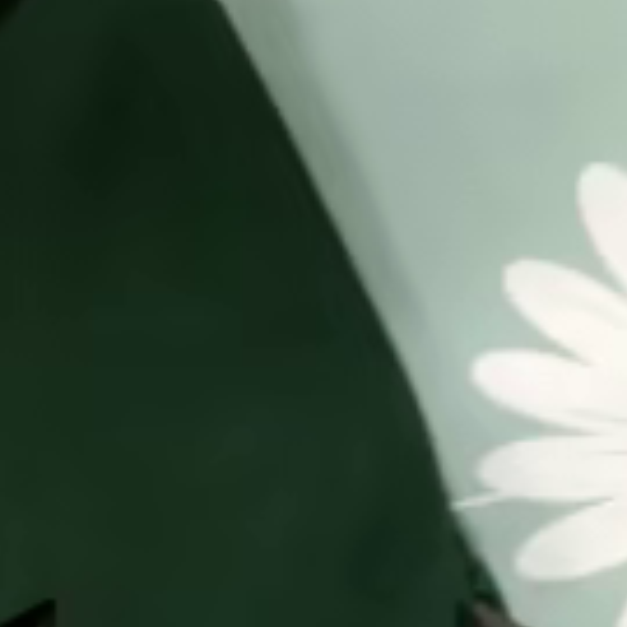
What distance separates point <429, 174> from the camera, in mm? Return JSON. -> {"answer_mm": 231}
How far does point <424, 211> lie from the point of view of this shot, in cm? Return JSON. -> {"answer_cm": 23.2}
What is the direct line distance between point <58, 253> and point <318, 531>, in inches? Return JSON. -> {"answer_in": 3.6}
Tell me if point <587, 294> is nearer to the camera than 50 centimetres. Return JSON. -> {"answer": true}
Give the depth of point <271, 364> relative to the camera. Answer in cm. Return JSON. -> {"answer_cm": 24.2}
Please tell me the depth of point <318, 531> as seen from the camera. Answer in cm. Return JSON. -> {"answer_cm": 24.7}
